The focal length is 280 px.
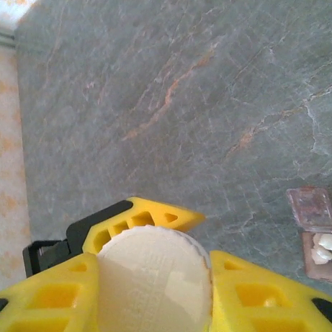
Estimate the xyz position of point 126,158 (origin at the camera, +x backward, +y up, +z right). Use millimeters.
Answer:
(-397, 10, -55)

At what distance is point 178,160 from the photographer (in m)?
0.34

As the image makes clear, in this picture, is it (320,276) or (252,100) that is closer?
(320,276)

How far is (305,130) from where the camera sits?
24.1 cm

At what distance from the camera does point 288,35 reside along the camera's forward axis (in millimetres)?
246

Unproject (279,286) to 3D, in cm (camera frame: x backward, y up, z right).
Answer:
(-6.9, -2.9, 2.7)

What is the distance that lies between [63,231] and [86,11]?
391 mm

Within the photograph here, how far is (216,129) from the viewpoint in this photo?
29.9cm

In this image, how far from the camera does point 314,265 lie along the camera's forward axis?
0.734 feet

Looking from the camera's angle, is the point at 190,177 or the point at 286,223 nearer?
the point at 286,223

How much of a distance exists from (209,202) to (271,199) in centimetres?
6.8

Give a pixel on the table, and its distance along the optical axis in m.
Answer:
(212, 98), 0.300 m

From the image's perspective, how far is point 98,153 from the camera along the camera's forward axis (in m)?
0.44

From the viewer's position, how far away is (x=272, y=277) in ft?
0.24

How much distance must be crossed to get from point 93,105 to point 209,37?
0.728ft

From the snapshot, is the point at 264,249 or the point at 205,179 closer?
the point at 264,249

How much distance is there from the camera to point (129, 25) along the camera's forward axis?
38.1 cm

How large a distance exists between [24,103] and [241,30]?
1.716ft
